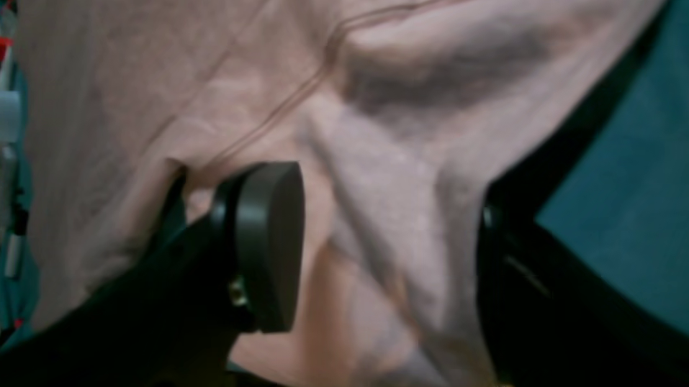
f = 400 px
So how far away from us is the wrinkled sleeve at (411, 134) in this picture?
[a] 9.4 inches
[b] 4.6 inches
[c] 19.1 inches
[b] 4.6 inches
In terms of distance from the camera, by what margin does pixel (122, 19) exceed pixel (353, 206)?
[a] 18.7 inches
[b] 5.1 inches
[c] 35.8 inches
[d] 9.8 inches
[b] 5.1 inches
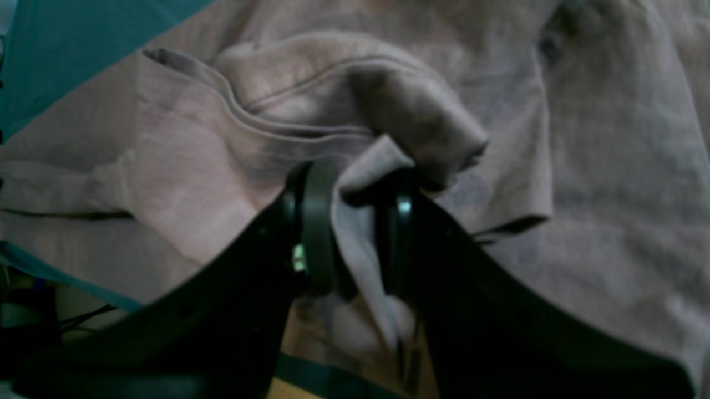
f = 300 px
So how far away from us is pixel (347, 383) in this picture?
[a] 5.1 inches
[b] 7.7 inches
[a] 5.1 inches
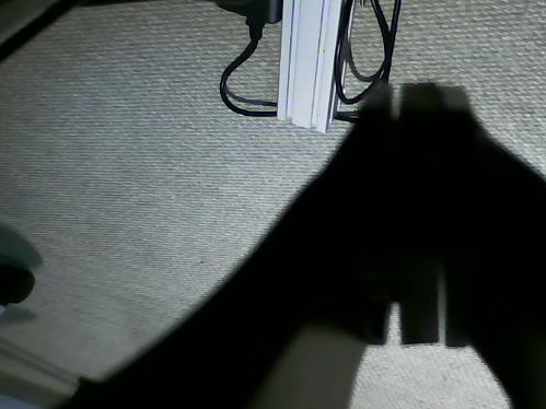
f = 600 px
So how far away from us is pixel (54, 307) in this picture?
[a] 55.4 inches
[b] 84.1 inches
[a] 55.4 inches
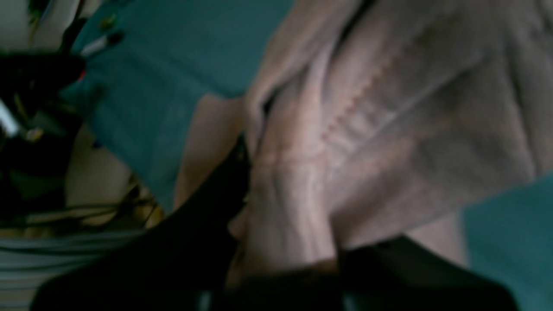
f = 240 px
So how far away from us is pixel (164, 49) in this picture?
[a] 32.3 inches
[b] 21.3 inches
[c] 14.1 inches
[d] 9.3 inches
[c] 14.1 inches
